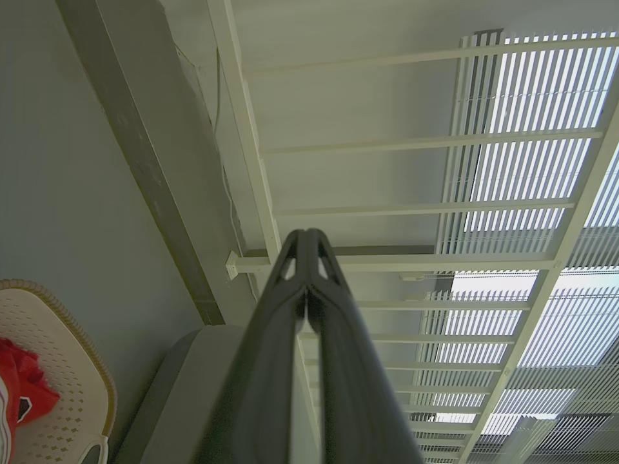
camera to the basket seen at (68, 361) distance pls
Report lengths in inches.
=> It's roughly 16.6 in from the lens.
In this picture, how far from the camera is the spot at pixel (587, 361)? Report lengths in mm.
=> 1385 mm.
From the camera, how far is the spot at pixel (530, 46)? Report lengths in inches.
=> About 28.8 in from the camera.
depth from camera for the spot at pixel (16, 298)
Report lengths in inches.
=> Its depth is about 13.4 in.
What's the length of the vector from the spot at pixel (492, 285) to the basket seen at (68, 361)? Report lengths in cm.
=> Looks like 117.2 cm.
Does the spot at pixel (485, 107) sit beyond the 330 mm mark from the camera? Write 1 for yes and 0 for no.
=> 1
